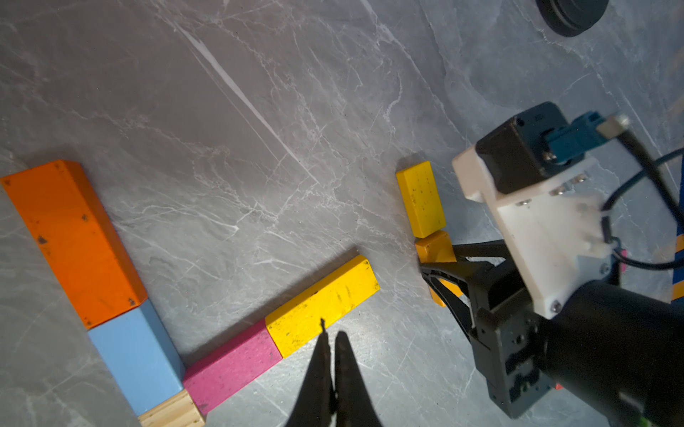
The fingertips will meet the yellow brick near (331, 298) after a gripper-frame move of 3 mm left, 57 mm down and 78 mm forward.
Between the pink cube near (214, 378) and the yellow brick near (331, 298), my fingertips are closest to the yellow brick.
